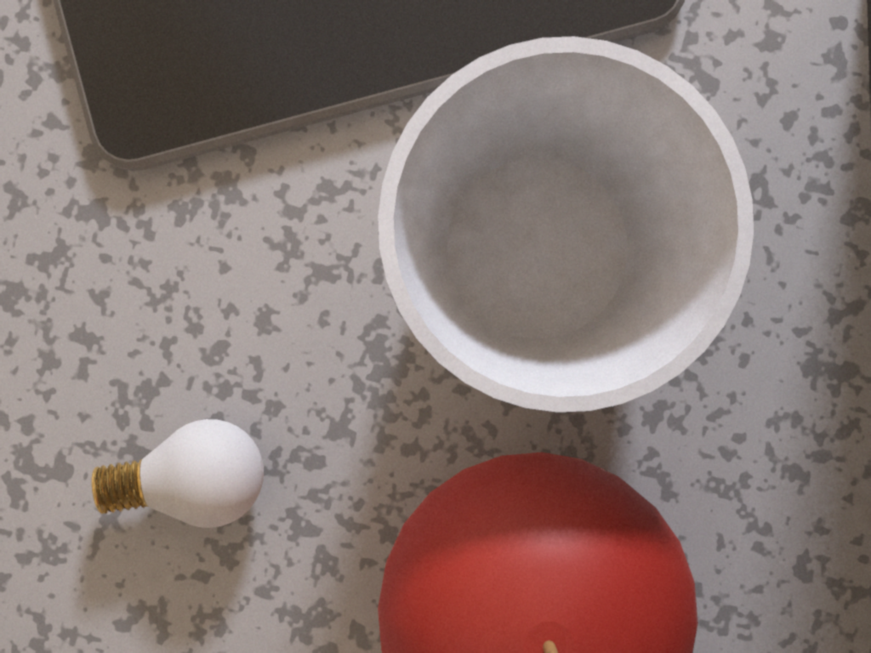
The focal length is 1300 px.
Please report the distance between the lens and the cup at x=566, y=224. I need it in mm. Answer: 324
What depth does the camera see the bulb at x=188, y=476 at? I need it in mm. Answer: 302
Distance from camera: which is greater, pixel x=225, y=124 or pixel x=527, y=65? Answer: pixel x=225, y=124
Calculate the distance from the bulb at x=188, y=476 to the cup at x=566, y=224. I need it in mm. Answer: 111
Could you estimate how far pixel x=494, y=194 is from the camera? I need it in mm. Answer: 324
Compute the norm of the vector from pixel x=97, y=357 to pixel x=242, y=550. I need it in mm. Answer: 61
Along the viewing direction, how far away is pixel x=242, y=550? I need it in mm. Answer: 328
